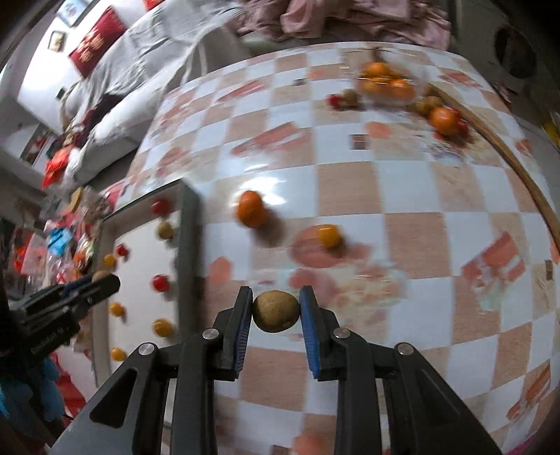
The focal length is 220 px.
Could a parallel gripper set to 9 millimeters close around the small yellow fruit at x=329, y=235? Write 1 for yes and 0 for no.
0
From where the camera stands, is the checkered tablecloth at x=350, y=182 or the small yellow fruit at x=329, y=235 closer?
the small yellow fruit
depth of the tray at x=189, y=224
231 millimeters
